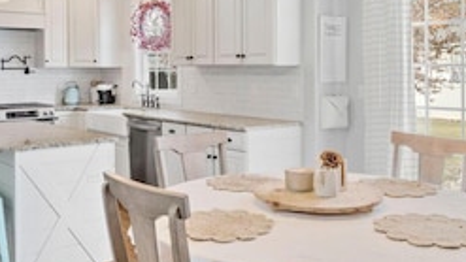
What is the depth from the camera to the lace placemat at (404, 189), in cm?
258.8
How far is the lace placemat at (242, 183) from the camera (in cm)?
267.0
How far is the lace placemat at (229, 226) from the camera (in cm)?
199.2
